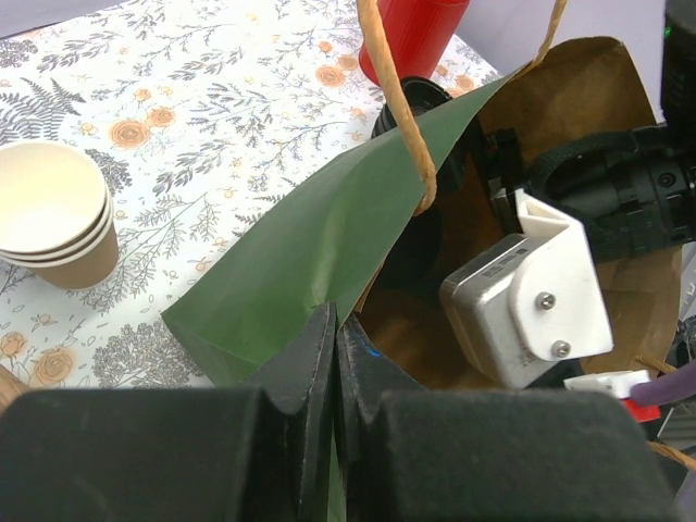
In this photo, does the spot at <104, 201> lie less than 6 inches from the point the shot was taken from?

no

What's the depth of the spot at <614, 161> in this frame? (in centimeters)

18.4 centimeters

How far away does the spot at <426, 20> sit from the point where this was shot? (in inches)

19.0 inches

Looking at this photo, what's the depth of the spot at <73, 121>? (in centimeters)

44.9 centimeters

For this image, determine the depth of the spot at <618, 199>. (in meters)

0.184 meters

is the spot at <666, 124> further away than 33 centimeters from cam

no

